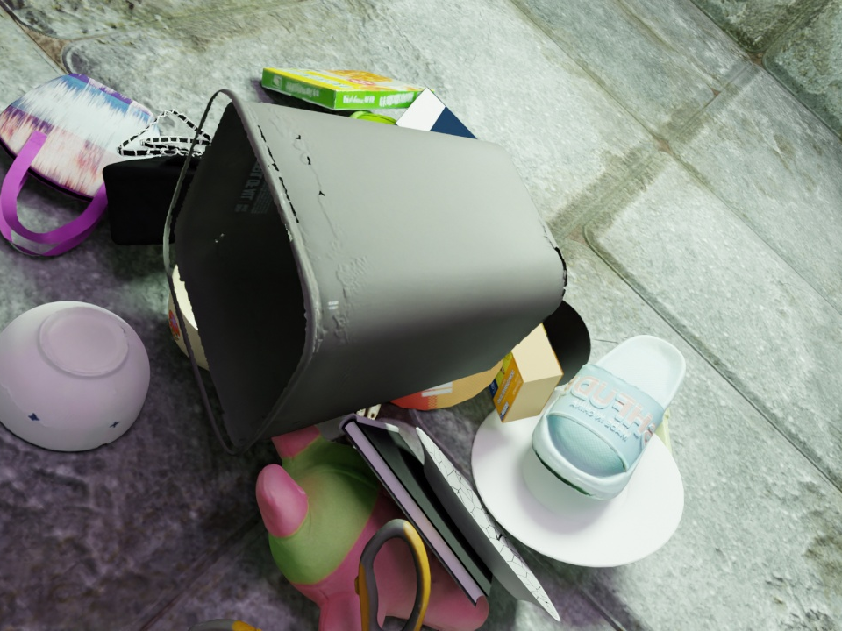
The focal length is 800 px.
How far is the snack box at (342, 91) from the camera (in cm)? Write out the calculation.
Edges: (262, 86), (423, 90)
True span ≈ 19.6 cm
Apparent span = sqrt((423 - 262)^2 + (90 - 86)^2) = 161 px
Distance from the camera = focal length * true span / apparent span = 800 * 19.6 / 161 = 97.4 cm
